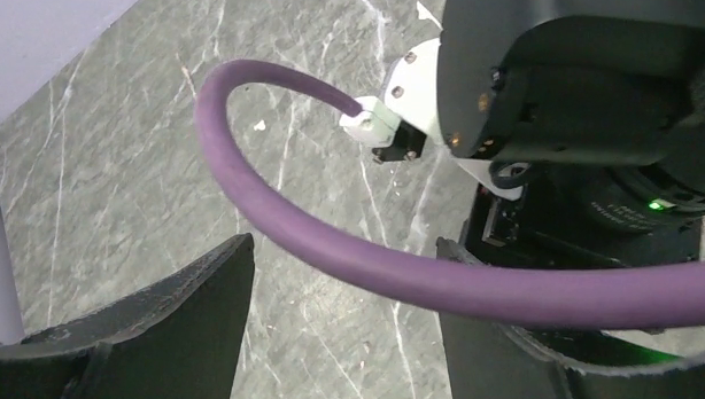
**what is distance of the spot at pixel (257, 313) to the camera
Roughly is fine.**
Looks like 41 centimetres.

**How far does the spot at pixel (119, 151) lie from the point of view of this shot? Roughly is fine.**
It's about 53 centimetres away.

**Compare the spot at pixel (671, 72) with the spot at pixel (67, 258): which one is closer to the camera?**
Looks like the spot at pixel (671, 72).

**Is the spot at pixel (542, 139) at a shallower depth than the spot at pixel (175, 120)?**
Yes

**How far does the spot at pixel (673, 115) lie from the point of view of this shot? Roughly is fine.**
Close to 12 centimetres.

